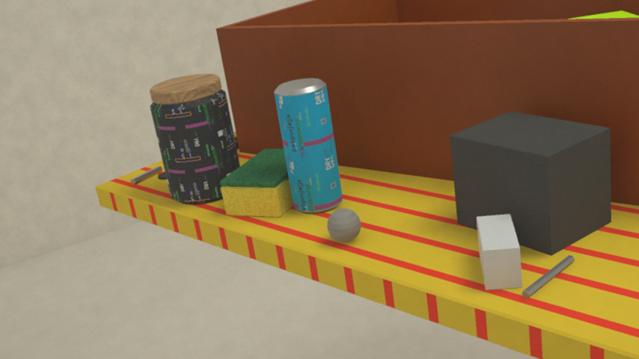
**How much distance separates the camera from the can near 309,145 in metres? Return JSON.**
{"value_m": 0.752}

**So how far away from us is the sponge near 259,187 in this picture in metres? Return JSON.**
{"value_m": 0.781}

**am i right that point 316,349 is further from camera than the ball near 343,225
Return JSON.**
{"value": true}

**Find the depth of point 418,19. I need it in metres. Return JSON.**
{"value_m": 1.225}

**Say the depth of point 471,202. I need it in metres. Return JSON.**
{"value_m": 0.683}

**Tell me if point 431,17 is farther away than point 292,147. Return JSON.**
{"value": true}

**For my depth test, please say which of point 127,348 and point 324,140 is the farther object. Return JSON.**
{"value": "point 127,348"}

